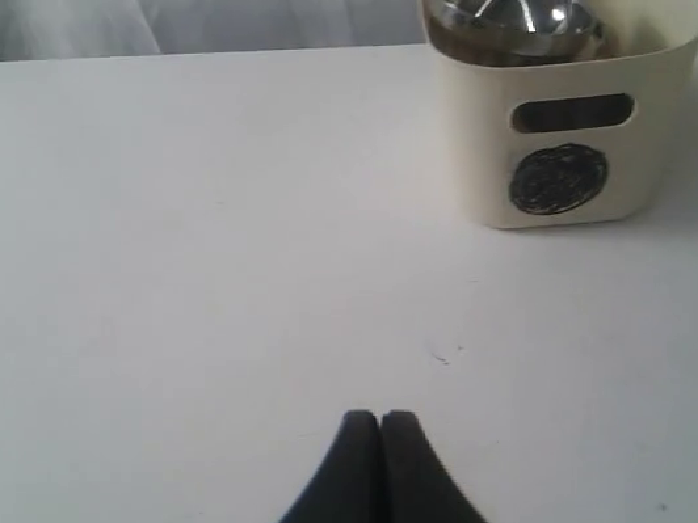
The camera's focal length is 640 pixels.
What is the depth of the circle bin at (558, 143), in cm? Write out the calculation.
Actual size ~ 15.1 cm
Edges: (444, 116), (676, 112)
Apparent size = sqrt((676 - 444)**2 + (116 - 112)**2) = 232 px
Depth = focal length * actual size / apparent size = 640 * 15.1 / 232 = 41.7 cm
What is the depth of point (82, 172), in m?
0.64
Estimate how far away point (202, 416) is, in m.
0.41
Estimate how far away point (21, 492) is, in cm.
38.8
